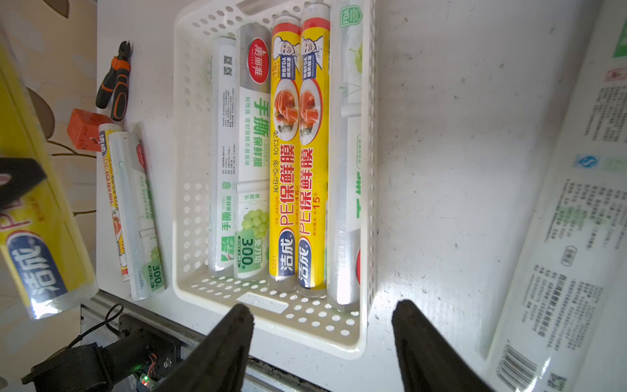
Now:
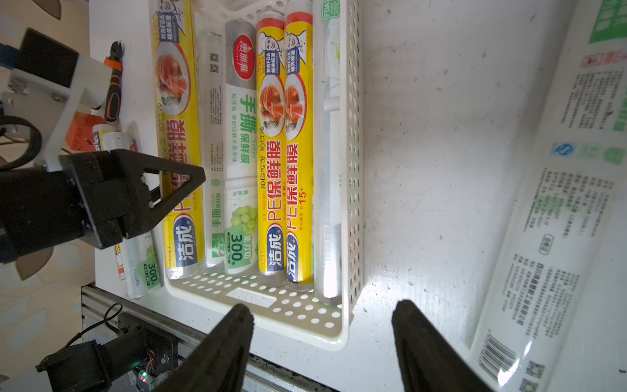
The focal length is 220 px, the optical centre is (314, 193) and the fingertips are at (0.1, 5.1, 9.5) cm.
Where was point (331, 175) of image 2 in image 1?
[348, 180]
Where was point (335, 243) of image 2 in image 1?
[350, 250]
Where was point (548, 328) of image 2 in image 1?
[570, 340]
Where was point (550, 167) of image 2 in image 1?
[573, 179]
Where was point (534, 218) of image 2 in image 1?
[556, 229]
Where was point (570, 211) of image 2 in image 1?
[594, 223]
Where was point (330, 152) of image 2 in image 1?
[347, 157]
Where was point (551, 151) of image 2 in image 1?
[573, 162]
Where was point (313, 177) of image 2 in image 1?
[327, 182]
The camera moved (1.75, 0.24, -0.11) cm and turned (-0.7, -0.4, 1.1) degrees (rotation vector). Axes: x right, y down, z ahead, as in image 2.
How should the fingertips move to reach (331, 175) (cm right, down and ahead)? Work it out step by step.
Match in image 1: (348, 180)
Lens distortion: small
Corrected for the turn = (348, 180) rotated by (0.7, 0.4, -1.1) degrees = (349, 177)
Parallax in x = 349 − 331 = 18 px
Pixels from centre = 349 − 314 = 35 px
Depth = (focal length × move right − pixels from centre × move ahead) ÷ parallax = (220 × 1.75 − 35 × (-0.11)) ÷ 18 = (385 − (-3.85)) ÷ 18 = 388.85 ÷ 18 = 21.6 cm
Right of the camera = (x − centre x) × depth ÷ focal length = (331 − 314) × 21.6 ÷ 220 = 1.7 cm
Down from the camera = (y − centre y) × depth ÷ focal length = (175 − 193) × 21.6 ÷ 220 = -1.8 cm
Offset = (right, down, depth) − fingertips = (1.7, -1.8, 21.6) − (0.1, 5.1, 9.5) = (1.6, -6.9, 12.1) cm
Between the fingers? no
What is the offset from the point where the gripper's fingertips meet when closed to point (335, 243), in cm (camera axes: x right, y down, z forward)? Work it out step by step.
Match in image 1: (350, 250)
Lens distortion: small
Corrected for the turn = (350, 250) rotated by (0.7, 0.4, -1.1) degrees = (353, 246)
Parallax in x = 353 − 335 = 18 px
Pixels from centre = 353 − 314 = 39 px
Depth = (focal length × move right − pixels from centre × move ahead) ÷ parallax = (220 × 1.75 − 39 × (-0.11)) ÷ 18 = (385 − (-4.29)) ÷ 18 = 389.29 ÷ 18 = 21.6 cm
Right of the camera ≈ 2.0 cm
Down from the camera ≈ 4.6 cm
Offset = (right, down, depth) − fingertips = (2.0, 4.6, 21.6) − (0.1, 5.1, 9.5) = (1.9, -0.5, 12.1) cm
Between the fingers? no
